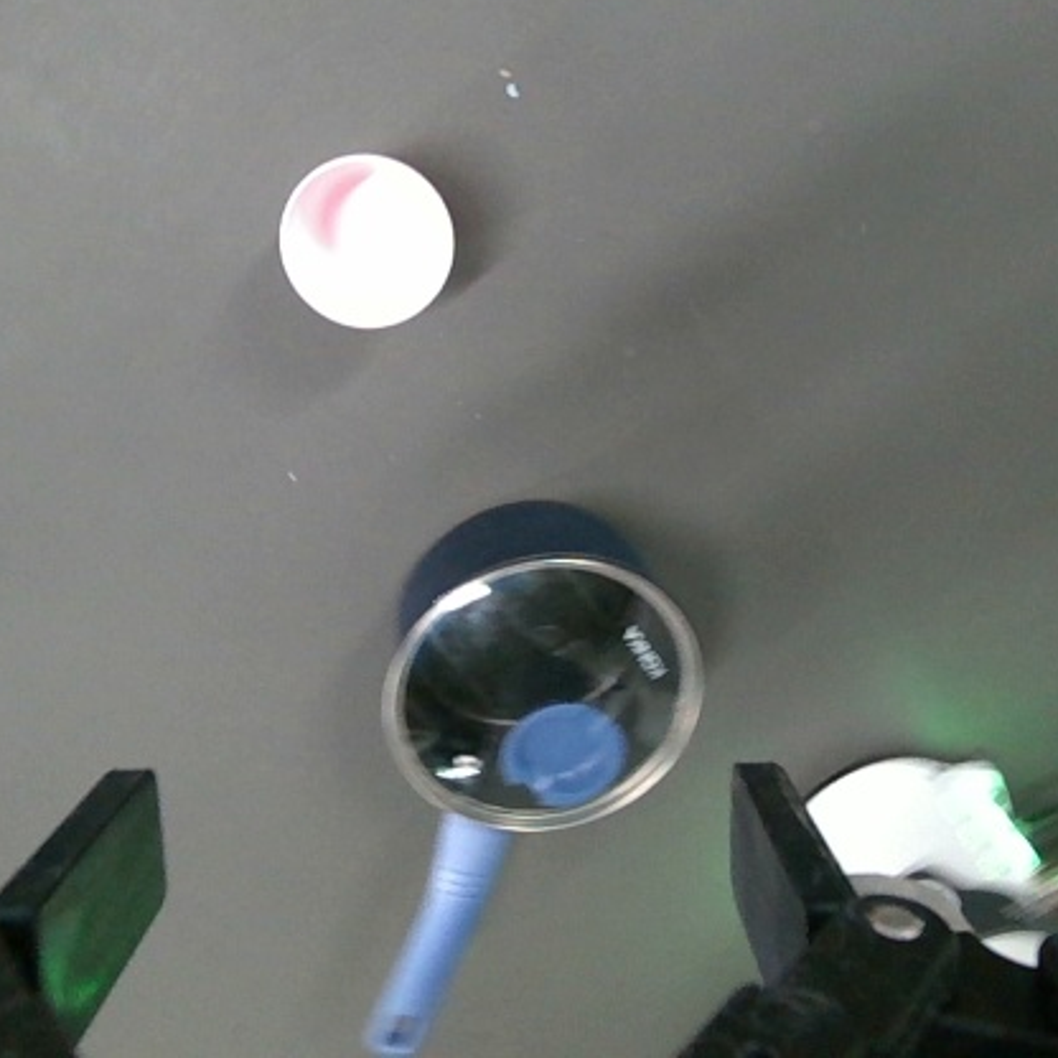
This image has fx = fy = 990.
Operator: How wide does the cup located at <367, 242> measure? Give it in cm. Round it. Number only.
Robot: 8
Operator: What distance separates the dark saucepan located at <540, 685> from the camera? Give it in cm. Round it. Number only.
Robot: 53
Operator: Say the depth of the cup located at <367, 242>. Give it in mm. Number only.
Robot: 474
